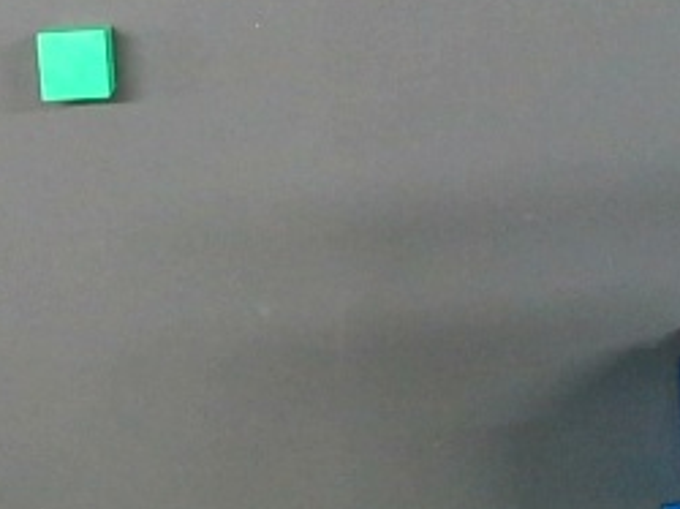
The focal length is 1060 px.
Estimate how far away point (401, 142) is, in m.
0.583
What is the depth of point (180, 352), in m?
0.610
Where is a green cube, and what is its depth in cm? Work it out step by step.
Pixel: (74, 66)
Edge pixels: (36, 68), (114, 63)
Apparent size = sqrt((114 - 36)^2 + (68 - 63)^2) = 78 px
Real size: about 4.1 cm
Distance = focal length * real size / apparent size = 1060 * 4.1 / 78 = 55.7 cm
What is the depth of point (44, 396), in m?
0.616
